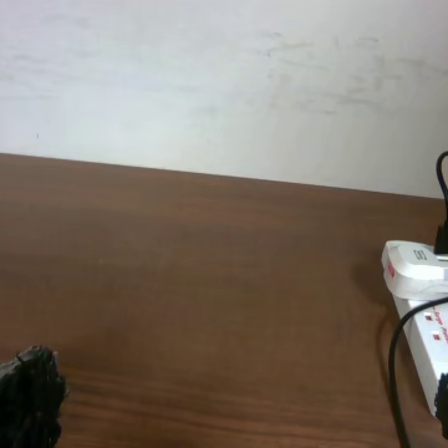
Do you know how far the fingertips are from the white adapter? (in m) 0.291
